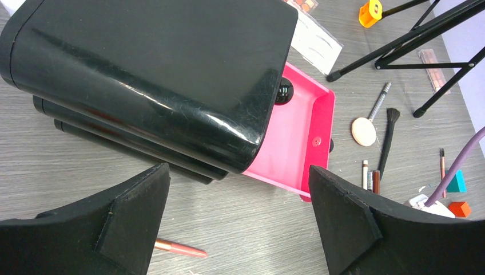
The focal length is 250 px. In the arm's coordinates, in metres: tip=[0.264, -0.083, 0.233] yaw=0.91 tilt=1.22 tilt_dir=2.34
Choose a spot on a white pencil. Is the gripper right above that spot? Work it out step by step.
White pencil: pixel (364, 163)
Where the gripper would land: (182, 198)
Error right in the picture ≈ 0.346 m
Error up in the picture ≈ 0.076 m
Picture right, in the arm's axes = (cos(yaw), sin(yaw)) = (cos(0.91), sin(0.91)) = (0.614, 0.790)
Picture up, in the arm's axes = (-sin(yaw), cos(yaw)) = (-0.790, 0.614)
Move = error right · picture right + error up · picture up = 0.346 · (0.614, 0.790) + 0.076 · (-0.790, 0.614) = (0.152, 0.320) m
Target = tip + move = (0.264, -0.083) + (0.152, 0.320) = (0.416, 0.237) m
Distance to move = √(0.152² + 0.320²) = 0.354 m
Lined up (within 0.02 m)? 0.354 ≥ 0.02, so no
